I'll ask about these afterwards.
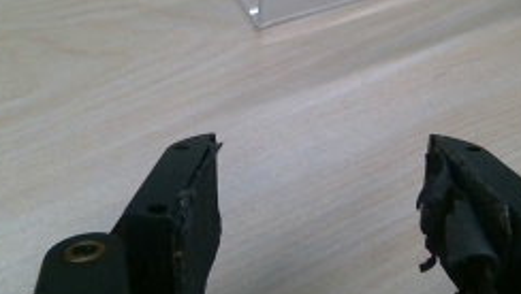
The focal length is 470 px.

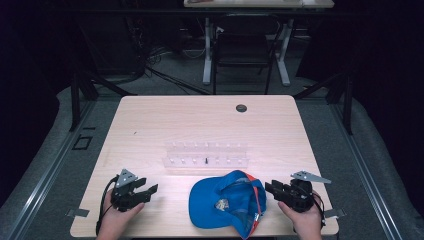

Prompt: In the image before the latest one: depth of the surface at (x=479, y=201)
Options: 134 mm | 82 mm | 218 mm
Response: 82 mm

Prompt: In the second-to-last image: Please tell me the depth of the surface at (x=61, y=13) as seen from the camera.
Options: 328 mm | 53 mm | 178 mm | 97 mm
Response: 178 mm

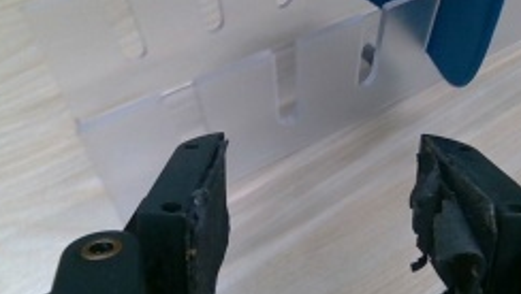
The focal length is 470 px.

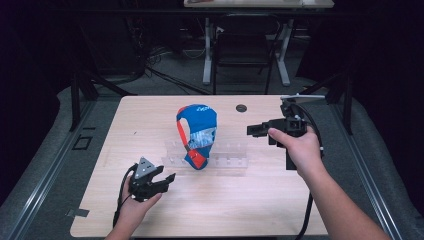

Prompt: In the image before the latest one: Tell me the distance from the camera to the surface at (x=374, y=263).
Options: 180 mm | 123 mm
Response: 180 mm

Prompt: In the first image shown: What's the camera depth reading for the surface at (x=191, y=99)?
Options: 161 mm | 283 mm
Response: 161 mm

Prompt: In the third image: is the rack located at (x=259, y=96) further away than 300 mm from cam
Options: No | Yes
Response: No

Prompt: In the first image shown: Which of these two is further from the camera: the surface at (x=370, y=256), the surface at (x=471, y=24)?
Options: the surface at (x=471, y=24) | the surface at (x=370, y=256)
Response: the surface at (x=471, y=24)

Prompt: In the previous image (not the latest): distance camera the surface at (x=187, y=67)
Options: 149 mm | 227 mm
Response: 227 mm

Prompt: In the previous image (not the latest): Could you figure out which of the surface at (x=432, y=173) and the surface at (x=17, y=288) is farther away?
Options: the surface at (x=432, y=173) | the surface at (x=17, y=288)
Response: the surface at (x=17, y=288)

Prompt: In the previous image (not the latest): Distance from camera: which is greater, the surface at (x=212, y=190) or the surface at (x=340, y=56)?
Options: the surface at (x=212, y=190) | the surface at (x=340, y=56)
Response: the surface at (x=340, y=56)

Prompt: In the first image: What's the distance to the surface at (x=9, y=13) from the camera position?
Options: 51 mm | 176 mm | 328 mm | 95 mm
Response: 176 mm

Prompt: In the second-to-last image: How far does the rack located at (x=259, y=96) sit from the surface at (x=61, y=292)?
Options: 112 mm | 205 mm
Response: 112 mm

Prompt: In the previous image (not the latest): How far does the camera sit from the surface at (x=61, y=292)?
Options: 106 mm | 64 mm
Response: 64 mm

